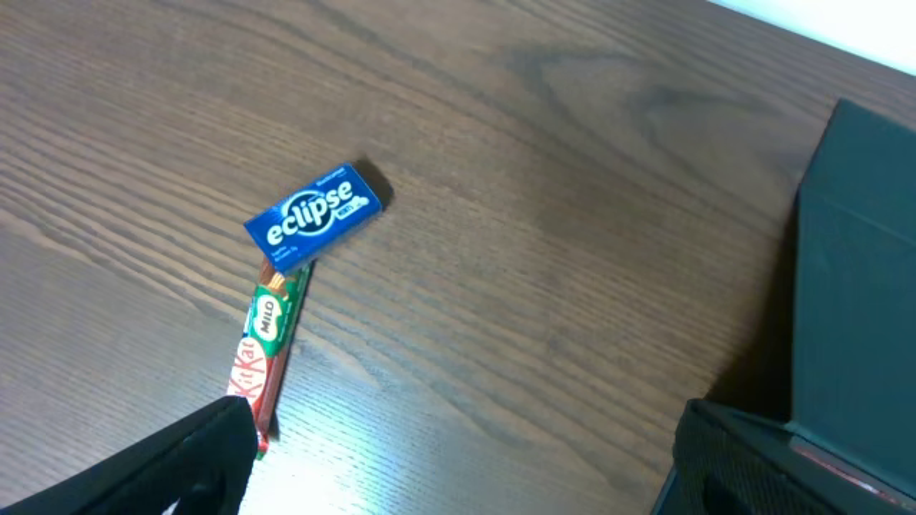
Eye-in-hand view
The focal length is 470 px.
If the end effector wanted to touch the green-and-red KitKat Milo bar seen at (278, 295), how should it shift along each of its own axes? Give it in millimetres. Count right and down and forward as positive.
-117, 80, 185
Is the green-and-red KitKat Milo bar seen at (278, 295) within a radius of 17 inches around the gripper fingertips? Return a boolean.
true
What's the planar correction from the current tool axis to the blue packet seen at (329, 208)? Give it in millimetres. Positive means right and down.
-83, 29
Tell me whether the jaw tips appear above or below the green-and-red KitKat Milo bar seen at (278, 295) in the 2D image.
below
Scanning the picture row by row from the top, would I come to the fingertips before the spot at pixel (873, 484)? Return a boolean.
true
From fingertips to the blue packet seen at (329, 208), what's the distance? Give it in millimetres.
225
